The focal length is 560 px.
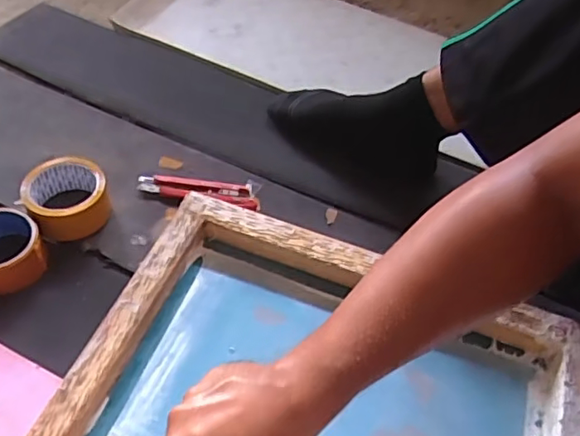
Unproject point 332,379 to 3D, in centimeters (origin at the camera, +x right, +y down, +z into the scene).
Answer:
(2.9, 10.9, 37.8)

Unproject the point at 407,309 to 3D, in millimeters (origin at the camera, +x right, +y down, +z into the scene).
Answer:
(80, 63, 387)

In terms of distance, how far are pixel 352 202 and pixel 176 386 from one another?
318 mm

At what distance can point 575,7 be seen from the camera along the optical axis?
0.491 m

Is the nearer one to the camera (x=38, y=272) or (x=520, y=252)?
(x=520, y=252)

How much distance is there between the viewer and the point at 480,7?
3.435ft

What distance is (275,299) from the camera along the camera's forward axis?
623mm

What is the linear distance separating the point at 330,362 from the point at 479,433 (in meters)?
0.257

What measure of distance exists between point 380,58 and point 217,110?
0.292m

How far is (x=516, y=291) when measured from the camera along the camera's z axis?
0.393 m

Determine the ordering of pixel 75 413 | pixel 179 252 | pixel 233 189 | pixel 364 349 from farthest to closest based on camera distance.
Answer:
pixel 233 189
pixel 179 252
pixel 75 413
pixel 364 349

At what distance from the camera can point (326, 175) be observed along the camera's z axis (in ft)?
2.436

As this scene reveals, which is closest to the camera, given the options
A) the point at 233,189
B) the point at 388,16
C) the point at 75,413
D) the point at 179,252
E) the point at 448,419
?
the point at 75,413

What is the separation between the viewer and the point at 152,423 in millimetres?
529

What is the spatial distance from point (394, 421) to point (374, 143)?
0.359 meters

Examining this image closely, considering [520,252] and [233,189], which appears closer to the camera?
[520,252]

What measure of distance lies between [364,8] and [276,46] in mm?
201

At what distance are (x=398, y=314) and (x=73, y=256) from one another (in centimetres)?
41.3

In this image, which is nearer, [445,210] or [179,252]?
[445,210]

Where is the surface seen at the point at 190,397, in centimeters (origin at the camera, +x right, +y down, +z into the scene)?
(-7.4, 13.3, 41.2)

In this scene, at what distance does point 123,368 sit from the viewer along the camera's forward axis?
548mm

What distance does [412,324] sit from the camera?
1.268ft

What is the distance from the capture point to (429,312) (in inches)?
15.26
